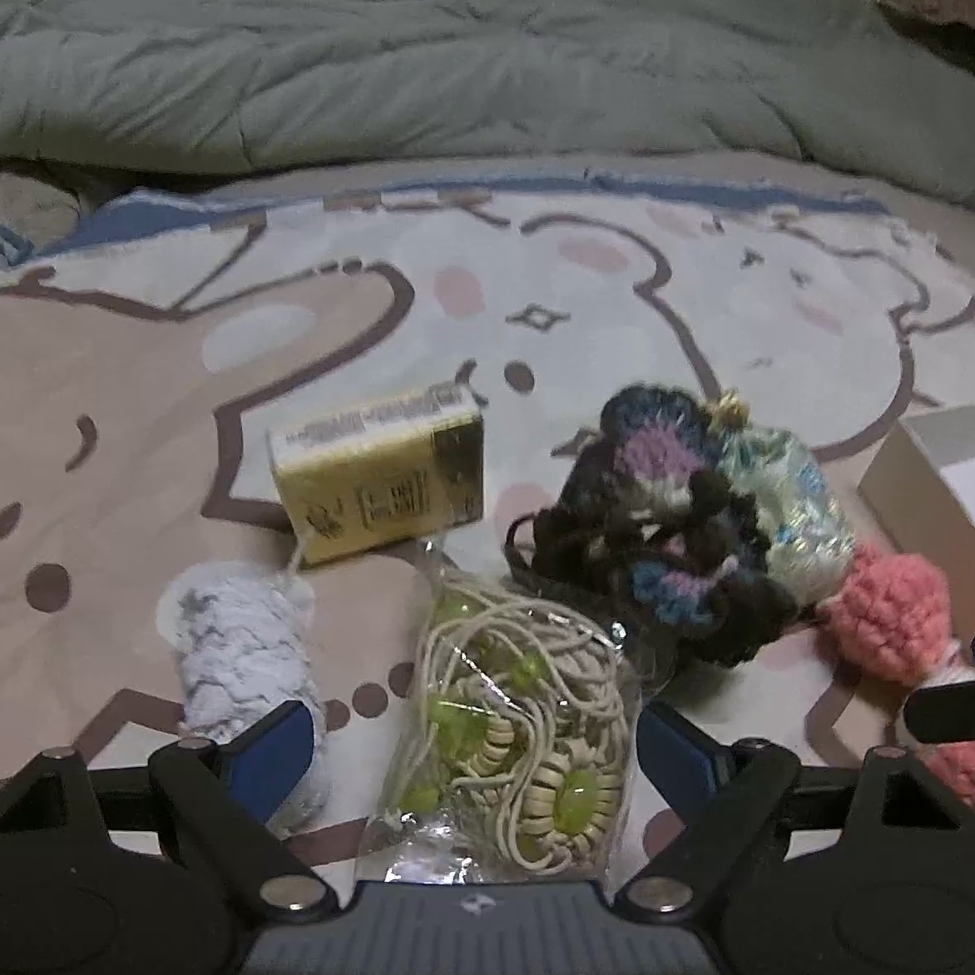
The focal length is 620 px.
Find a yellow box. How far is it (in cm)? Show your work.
Position in the image: (377, 479)
Edges: (281, 501), (483, 447)
Apparent size = √((483 - 281)² + (501 - 447)²) = 209 px
Actual size ≈ 7.2 cm
Depth = focal length · actual size / apparent size = 620 · 7.2 / 209 = 21.4 cm
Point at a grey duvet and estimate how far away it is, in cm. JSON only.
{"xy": [436, 60], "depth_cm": 46.5}
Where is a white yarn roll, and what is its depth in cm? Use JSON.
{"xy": [244, 651], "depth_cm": 16.9}
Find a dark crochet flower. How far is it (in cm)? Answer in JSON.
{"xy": [660, 534], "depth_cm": 17.2}
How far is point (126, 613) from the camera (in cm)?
21.4
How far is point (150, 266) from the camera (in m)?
0.330
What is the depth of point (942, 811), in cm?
6.7
